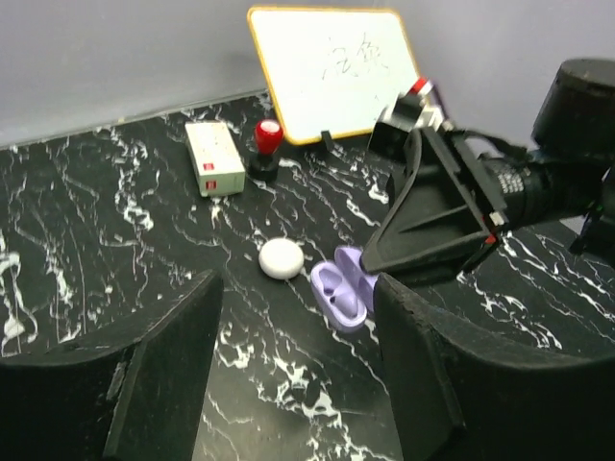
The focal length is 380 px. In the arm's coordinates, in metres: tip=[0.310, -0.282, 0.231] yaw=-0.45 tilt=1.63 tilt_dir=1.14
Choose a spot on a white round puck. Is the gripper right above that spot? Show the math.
White round puck: at (281, 256)
Going straight down, the gripper lands at: (244, 435)
Gap right in the picture: about 0.018 m
Gap up in the picture: about 0.173 m
Picture right, in the arm's axes = (cos(yaw), sin(yaw)) = (cos(-0.45), sin(-0.45)) = (0.900, -0.435)
Picture up, in the arm's axes = (-sin(yaw), cos(yaw)) = (0.435, 0.900)
Move = gap right * picture right + gap up * picture up = 0.018 * (0.900, -0.435) + 0.173 * (0.435, 0.900) = (0.091, 0.148) m
Goal = tip + move = (0.310, -0.282) + (0.091, 0.148) = (0.401, -0.134) m
Length of the move = sqrt(0.091^2 + 0.148^2) = 0.174 m
Lined up (within 0.02 m)? 0.174 >= 0.02, so no
